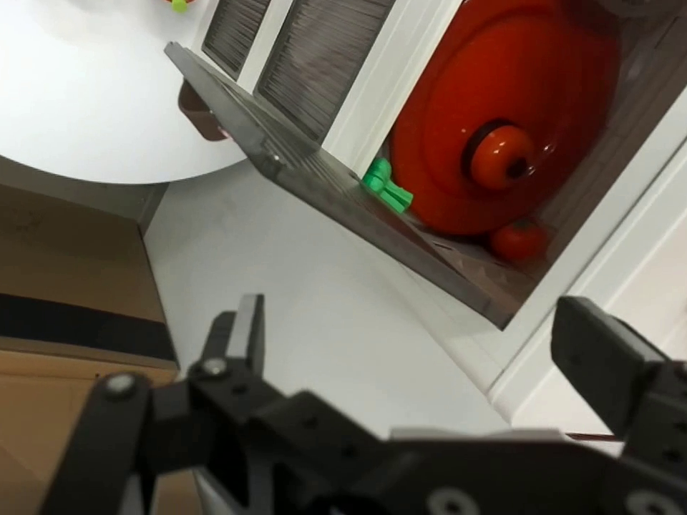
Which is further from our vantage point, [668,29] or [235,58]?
[235,58]

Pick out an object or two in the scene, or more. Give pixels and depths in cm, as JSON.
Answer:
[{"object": "red lid", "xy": [537, 93], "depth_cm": 52.7}]

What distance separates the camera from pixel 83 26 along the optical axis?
2.652 ft

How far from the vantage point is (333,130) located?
0.506 metres

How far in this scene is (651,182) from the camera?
27.0 centimetres

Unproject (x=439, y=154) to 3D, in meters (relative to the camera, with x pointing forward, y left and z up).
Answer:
(0.515, -0.092, 0.099)

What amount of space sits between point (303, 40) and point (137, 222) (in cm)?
143.8

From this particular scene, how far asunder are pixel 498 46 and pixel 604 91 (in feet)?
0.537

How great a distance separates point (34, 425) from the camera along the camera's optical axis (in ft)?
3.353

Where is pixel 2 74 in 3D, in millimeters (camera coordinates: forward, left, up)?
(793, 538, 290)

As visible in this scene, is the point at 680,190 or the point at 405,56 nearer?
the point at 680,190

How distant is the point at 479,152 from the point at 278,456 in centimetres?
46.6

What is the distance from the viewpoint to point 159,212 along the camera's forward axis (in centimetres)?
179.9

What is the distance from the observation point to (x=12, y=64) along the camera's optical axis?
0.791 m

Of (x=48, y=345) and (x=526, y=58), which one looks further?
(x=48, y=345)

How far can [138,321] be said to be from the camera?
1.328 m

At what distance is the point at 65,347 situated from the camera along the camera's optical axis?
1.101 meters

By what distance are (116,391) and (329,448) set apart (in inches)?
1.80
